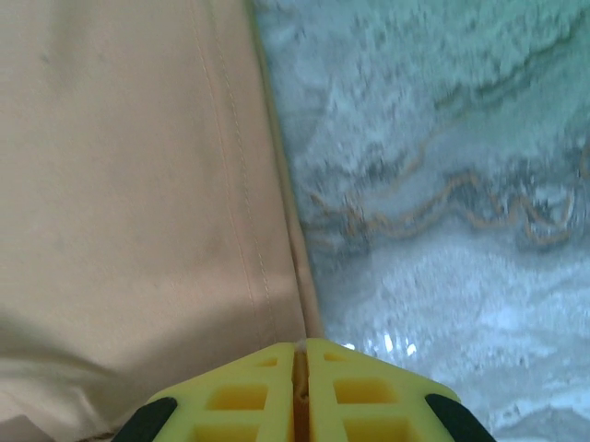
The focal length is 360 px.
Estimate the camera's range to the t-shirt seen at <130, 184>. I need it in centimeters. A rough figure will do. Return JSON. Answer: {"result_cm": 12}
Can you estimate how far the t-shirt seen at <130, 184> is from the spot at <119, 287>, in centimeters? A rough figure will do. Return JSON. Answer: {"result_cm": 3}
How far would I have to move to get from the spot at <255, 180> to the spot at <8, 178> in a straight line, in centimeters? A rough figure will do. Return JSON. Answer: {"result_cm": 8}
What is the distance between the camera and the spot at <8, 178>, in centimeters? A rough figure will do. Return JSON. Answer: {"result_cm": 11}
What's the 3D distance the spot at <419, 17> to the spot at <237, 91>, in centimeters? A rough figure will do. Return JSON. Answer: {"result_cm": 6}
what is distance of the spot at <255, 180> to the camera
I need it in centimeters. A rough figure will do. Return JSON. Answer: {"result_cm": 12}
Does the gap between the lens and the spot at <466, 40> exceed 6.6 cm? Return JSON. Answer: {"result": true}
